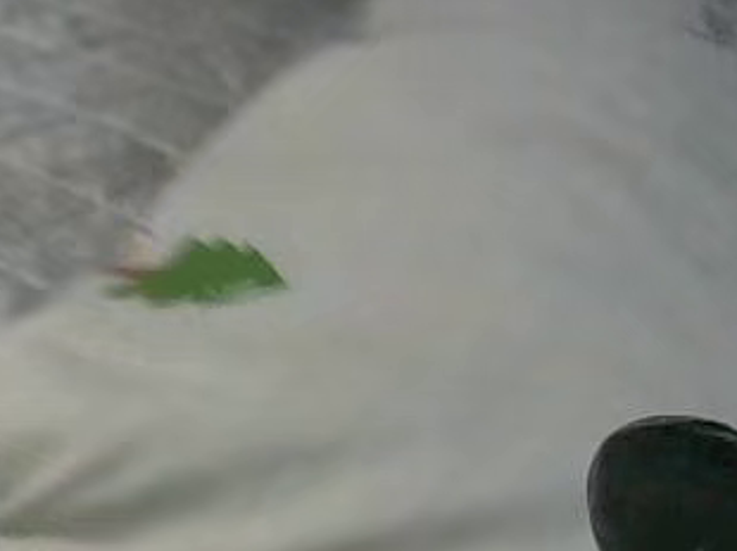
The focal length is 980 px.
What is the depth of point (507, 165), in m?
0.287
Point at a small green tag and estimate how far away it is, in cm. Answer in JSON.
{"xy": [208, 271], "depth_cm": 27.4}
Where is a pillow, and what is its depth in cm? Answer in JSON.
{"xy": [467, 549], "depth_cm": 20.9}
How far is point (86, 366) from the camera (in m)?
0.249
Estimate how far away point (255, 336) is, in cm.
24.9
